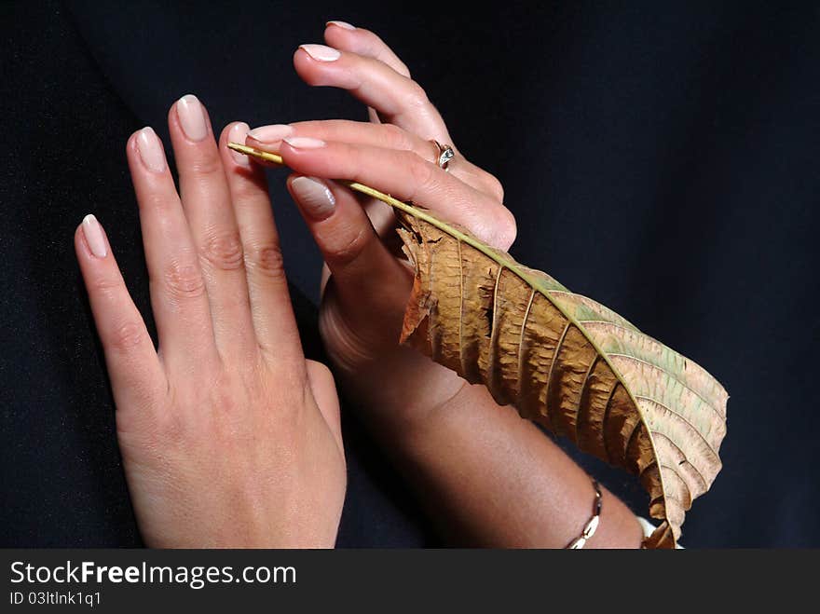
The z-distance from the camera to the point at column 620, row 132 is 24 inches.
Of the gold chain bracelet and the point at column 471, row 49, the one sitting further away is the point at column 471, row 49.
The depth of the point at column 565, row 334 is 13 inches.
